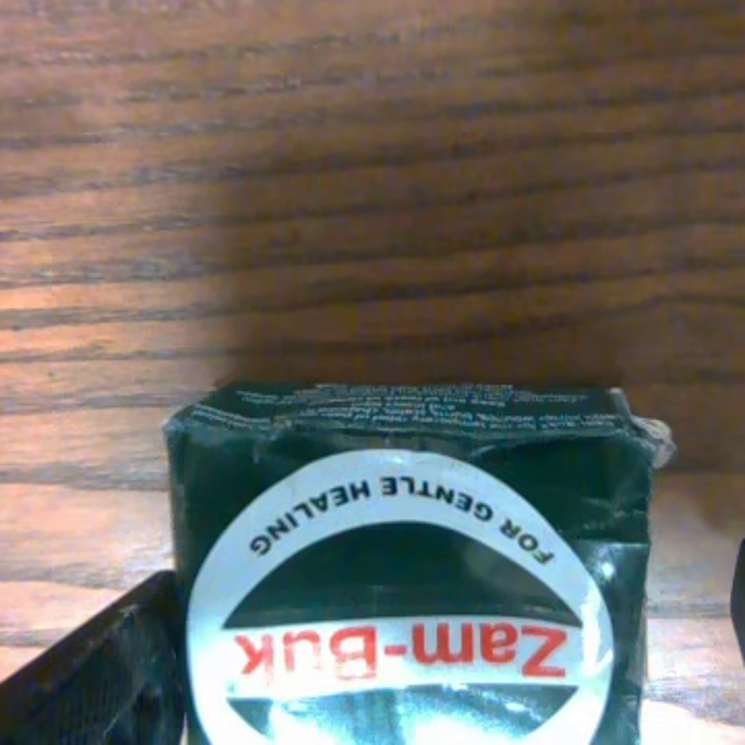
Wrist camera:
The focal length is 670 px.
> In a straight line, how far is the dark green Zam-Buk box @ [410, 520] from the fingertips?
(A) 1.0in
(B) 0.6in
A
